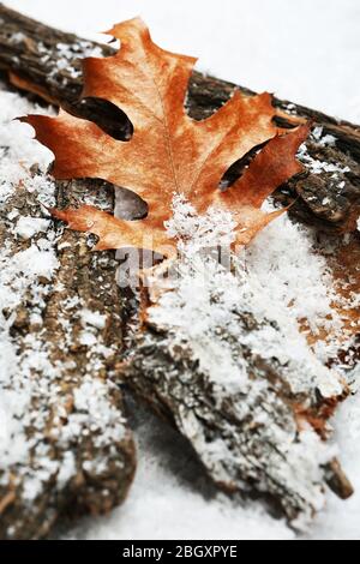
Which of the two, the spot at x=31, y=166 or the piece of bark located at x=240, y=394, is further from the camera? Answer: The spot at x=31, y=166
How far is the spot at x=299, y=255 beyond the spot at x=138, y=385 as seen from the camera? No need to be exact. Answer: Approx. 2 inches
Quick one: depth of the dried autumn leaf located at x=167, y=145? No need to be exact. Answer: Approx. 13 inches
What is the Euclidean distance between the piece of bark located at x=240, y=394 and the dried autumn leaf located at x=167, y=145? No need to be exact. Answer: Approx. 4 inches
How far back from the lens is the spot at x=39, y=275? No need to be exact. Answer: Approx. 13 inches
